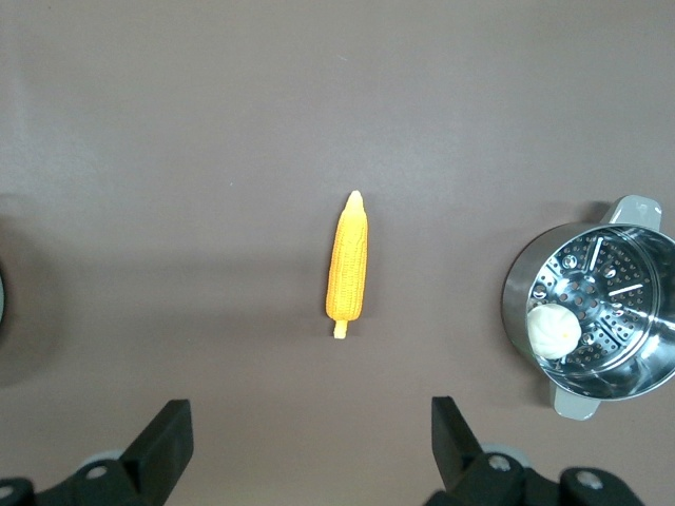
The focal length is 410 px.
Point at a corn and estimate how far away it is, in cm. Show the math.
Location: (350, 248)
Opposite edges: (340, 338), (357, 191)
Span in the image = √((357 − 340)² + (338 − 191)²) = 148 px
True span ≈ 20.8 cm
Depth = focal length × true span / span in the image = 410 × 20.8 / 148 = 57.6 cm
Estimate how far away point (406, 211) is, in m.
0.59
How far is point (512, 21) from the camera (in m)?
0.56
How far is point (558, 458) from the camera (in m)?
0.64
